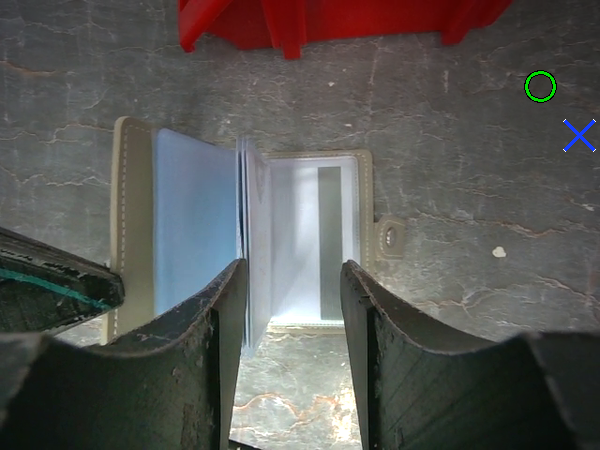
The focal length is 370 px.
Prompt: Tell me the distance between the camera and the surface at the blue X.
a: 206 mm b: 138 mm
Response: a

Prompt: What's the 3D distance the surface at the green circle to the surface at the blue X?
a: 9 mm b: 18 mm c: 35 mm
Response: c

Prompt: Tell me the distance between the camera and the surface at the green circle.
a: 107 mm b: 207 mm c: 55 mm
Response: b

